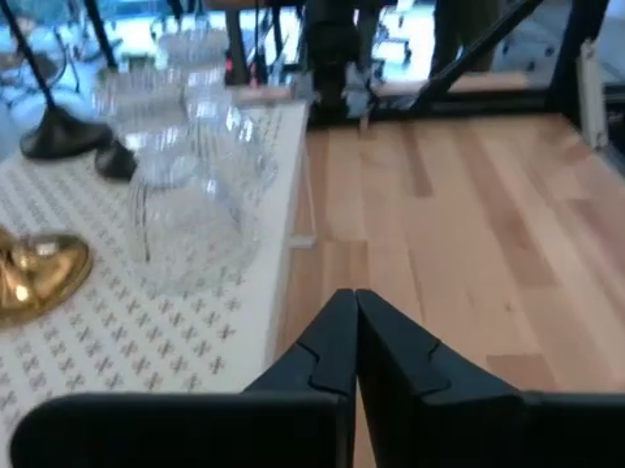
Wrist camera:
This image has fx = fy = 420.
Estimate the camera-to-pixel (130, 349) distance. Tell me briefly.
Depth: 0.178m.
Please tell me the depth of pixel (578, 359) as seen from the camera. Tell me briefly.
Roughly 0.328m from the viewpoint.
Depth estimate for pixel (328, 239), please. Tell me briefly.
The depth is 0.470m.
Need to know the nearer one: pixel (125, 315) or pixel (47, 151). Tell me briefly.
Pixel (125, 315) is closest.
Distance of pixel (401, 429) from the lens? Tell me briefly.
Maybe 0.067m.
